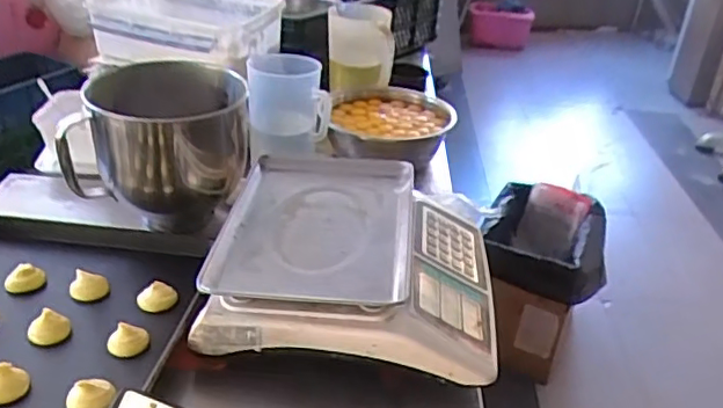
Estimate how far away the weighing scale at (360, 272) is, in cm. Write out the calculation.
Edge pixels: (197, 276), (490, 276)
Physical span ~ 38.6 cm
Span in pixels = 490 - 197 = 293 px
Focal length ~ 670 px
Depth = focal length * physical span / span in pixels = 670 * 38.6 / 293 = 88.3 cm
